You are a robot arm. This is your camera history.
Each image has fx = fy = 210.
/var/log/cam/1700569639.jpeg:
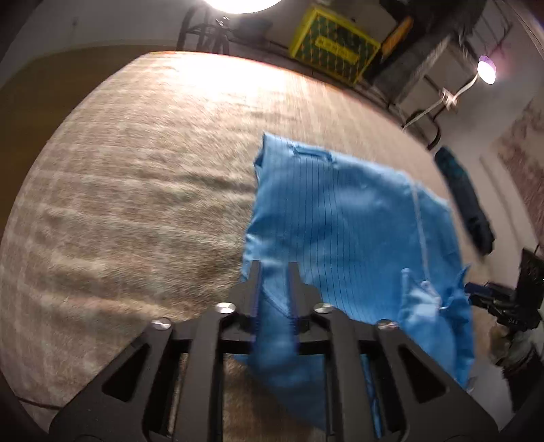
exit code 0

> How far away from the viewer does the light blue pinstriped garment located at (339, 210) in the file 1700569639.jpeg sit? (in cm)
I'd estimate 18.1 cm.
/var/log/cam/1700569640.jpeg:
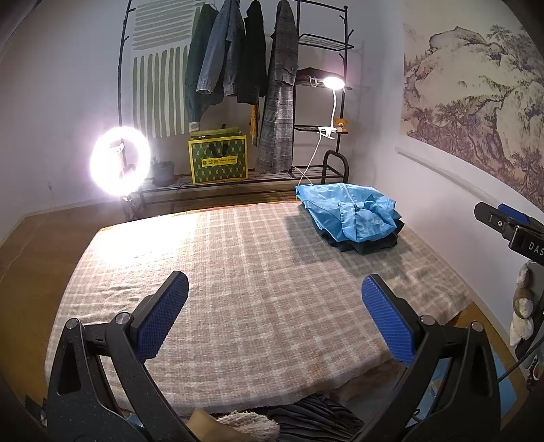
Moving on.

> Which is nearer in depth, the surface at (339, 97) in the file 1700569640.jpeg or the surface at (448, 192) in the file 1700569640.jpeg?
Closer: the surface at (448, 192) in the file 1700569640.jpeg
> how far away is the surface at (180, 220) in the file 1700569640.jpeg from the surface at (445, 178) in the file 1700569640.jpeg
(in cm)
About 134.2 cm, straight-line.
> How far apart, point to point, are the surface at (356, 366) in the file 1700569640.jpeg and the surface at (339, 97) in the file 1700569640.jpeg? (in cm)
Somewhere around 154.1 cm.
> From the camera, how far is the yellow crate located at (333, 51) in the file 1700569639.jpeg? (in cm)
I'd estimate 67.1 cm.
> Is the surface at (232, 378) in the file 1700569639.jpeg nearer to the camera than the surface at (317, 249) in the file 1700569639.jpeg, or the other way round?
The surface at (232, 378) in the file 1700569639.jpeg is in front.
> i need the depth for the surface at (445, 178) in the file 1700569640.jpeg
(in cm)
Somewhere near 87.4 cm.
